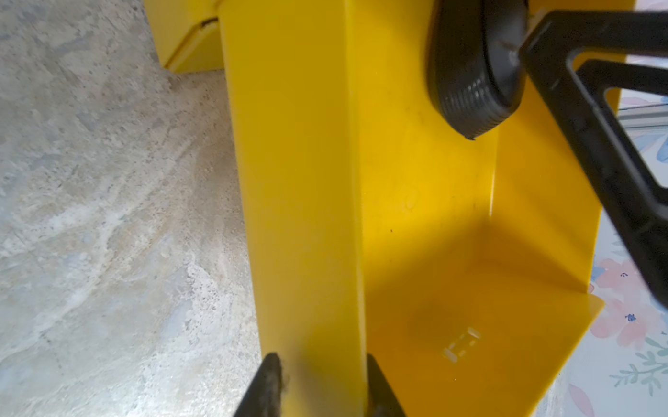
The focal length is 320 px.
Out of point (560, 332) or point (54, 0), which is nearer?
point (54, 0)

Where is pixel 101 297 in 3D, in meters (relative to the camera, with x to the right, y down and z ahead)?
(-0.108, 0.038, 0.147)

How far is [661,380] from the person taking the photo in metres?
0.568

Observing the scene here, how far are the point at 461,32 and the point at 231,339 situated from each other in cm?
19.4

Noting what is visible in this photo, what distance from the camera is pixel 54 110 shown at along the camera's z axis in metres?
0.127

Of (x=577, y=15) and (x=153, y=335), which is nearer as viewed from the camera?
(x=577, y=15)

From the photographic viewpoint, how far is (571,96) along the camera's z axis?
3.92 inches

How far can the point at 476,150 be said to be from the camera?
209 mm

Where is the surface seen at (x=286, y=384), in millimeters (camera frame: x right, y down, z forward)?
(-16, 54, 110)

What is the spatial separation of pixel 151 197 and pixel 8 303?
0.065m

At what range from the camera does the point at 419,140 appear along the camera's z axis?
0.543 ft

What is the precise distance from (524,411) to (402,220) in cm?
9.1

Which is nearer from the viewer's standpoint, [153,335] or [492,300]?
[153,335]

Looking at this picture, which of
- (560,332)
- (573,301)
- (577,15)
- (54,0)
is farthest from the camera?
(573,301)

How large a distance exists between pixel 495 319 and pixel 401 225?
3.15 inches

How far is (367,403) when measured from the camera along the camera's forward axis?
80 mm

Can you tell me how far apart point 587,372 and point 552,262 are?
0.576 metres

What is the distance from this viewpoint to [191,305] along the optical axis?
0.173m

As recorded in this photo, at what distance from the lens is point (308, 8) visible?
2.26 inches

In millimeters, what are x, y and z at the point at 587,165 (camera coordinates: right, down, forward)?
(75, -12, 97)

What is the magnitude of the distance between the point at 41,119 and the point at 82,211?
39mm

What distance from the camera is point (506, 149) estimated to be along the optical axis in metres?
0.221

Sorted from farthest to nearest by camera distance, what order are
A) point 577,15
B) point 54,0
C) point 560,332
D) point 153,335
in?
point 560,332, point 153,335, point 54,0, point 577,15
